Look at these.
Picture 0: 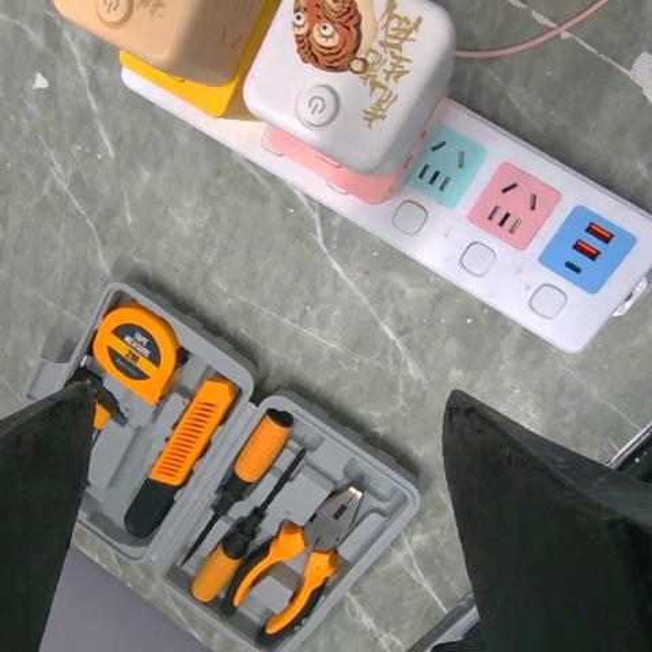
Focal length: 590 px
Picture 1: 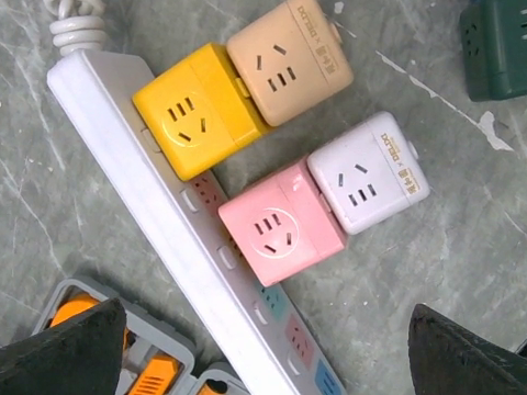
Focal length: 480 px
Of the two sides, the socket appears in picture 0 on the right.
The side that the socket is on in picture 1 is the left.
